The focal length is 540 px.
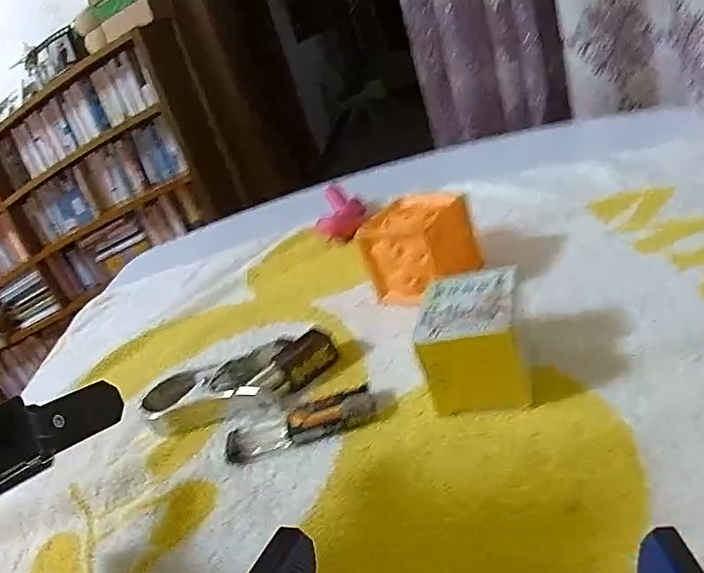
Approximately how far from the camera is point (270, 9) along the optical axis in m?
2.661

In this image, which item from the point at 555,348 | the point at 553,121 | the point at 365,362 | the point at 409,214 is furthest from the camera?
the point at 553,121

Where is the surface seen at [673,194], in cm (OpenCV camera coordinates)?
(23.3, -7.9, 34.4)

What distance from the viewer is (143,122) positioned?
5.215 feet

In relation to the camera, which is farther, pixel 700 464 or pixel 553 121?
pixel 553 121

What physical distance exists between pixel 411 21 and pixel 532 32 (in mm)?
234

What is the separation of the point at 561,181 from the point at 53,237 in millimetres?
1932

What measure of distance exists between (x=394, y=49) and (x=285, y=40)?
1.159 metres

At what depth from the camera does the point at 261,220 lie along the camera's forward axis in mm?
621

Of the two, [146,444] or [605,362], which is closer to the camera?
[605,362]

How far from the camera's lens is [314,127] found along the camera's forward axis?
313.1 cm

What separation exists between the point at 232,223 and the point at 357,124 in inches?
121.15

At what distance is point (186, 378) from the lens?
0.337 meters

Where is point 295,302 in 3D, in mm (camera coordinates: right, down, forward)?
(-42, 11, 396)

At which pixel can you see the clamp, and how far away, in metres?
(226, 385), 0.307 metres

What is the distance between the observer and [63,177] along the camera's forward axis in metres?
1.697

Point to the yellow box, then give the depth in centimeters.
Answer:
[475,345], 21.2 centimeters

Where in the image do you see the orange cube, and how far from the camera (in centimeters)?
(421, 246), 30.6 centimeters

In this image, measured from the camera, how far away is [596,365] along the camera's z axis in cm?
22.8

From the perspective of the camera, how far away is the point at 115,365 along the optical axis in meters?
0.434
